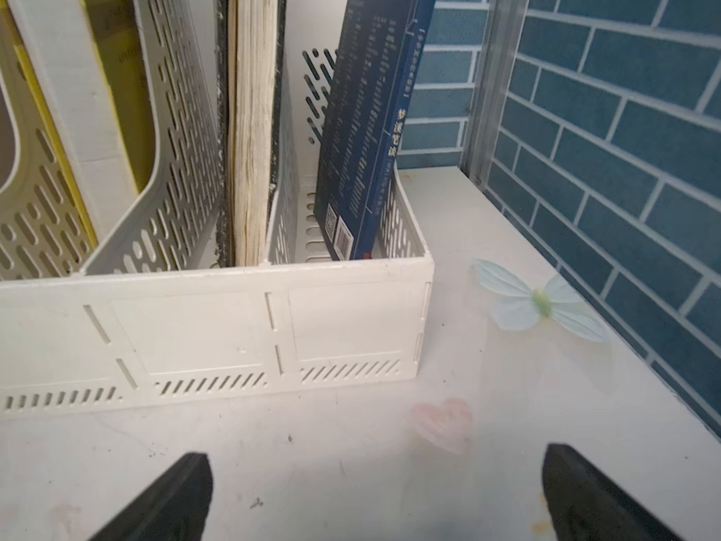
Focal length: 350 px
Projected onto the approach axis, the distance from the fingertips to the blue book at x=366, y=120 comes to 19.1 centimetres.
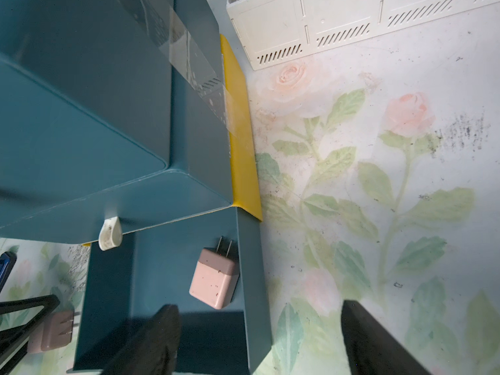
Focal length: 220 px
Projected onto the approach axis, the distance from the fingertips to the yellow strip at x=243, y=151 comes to 15.8 centimetres.
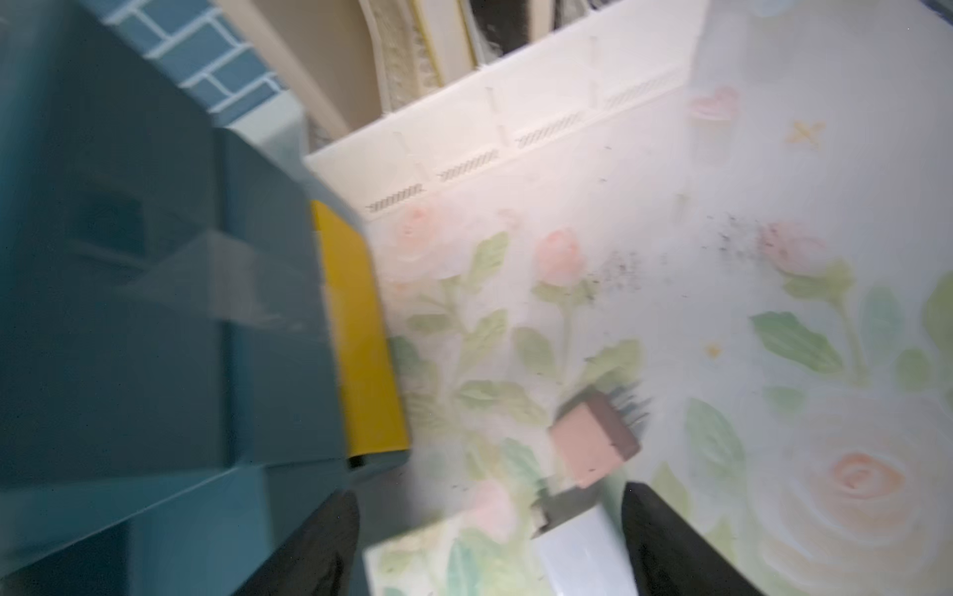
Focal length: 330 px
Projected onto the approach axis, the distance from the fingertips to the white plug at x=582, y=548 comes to 6.8 centimetres.
